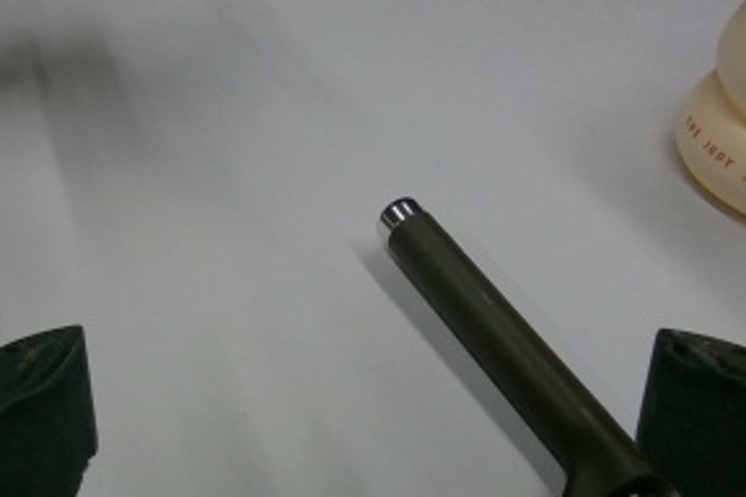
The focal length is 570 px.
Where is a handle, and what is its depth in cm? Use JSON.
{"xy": [594, 451], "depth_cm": 15.0}
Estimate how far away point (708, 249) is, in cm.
21.5
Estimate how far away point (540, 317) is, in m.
0.196
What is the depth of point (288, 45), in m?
0.317
